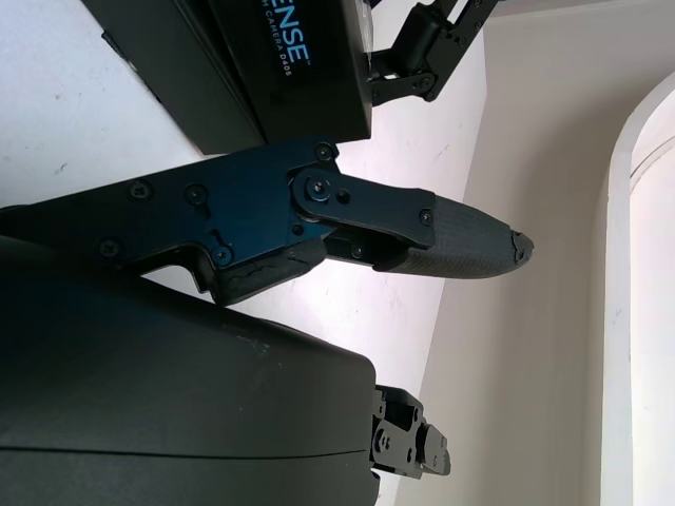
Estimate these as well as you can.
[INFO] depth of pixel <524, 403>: 0.653 m
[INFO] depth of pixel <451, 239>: 0.094 m
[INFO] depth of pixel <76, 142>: 0.136 m
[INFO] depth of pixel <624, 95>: 0.791 m
